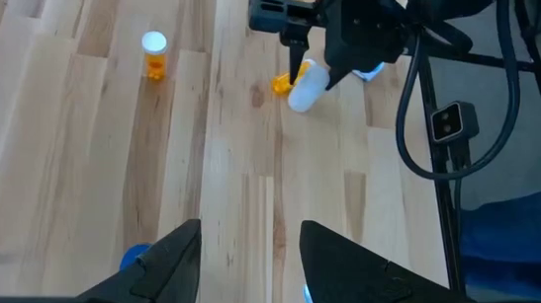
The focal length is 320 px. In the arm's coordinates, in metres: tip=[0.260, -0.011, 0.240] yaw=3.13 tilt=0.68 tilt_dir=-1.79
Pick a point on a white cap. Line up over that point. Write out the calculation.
White cap: at (153, 39)
Going straight down, the gripper lands at: (200, 270)
Error right in the picture ≈ -0.062 m
Error up in the picture ≈ 0.242 m
Picture right, in the arm's axes = (cos(yaw), sin(yaw)) = (cos(3.13), sin(3.13)) = (-1.000, 0.012)
Picture up, in the arm's axes = (-sin(yaw), cos(yaw)) = (-0.012, -1.000)
Move = error right × picture right + error up × picture up = -0.062 × (-1.000, 0.012) + 0.242 × (-0.012, -1.000) = (0.059, -0.243) m
Target = tip + move = (0.260, -0.011) + (0.059, -0.243) = (0.319, -0.254) m
Length of the move = √(0.059² + (-0.243)²) = 0.250 m
Already lined up (within 0.02 m)? 0.250 ≥ 0.02, so no
